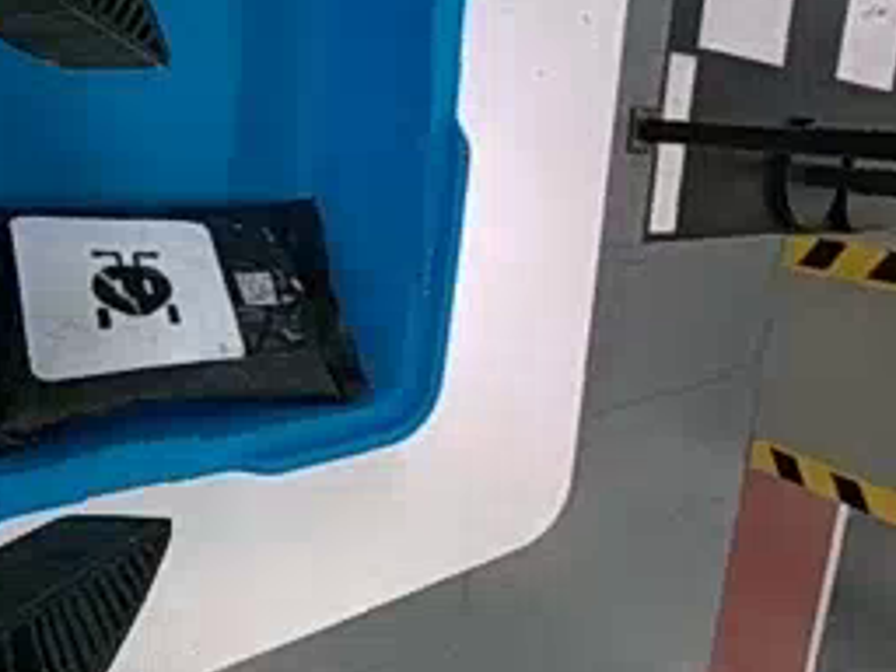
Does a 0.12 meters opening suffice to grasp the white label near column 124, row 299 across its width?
Yep.
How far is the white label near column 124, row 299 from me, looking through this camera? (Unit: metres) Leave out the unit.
0.242
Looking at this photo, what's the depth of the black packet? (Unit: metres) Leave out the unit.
0.271
